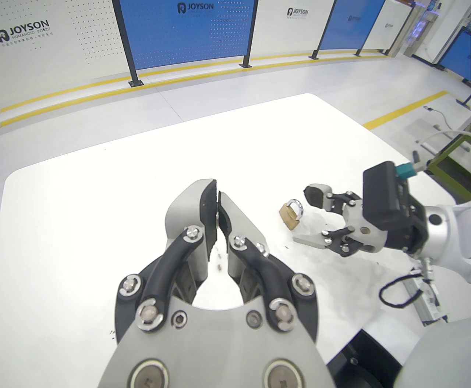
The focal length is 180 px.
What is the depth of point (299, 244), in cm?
32.7
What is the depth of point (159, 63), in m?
1.842
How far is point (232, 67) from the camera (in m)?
2.241
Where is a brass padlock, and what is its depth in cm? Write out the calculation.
Position in the image: (290, 217)
Edges: (285, 203), (299, 222)
Size in the image = sqrt((299 - 285)^2 + (222 - 203)^2) = 24 px
Physical size: about 4.2 cm
Depth = focal length * physical size / size in the image = 180 * 4.2 / 24 = 31.5 cm
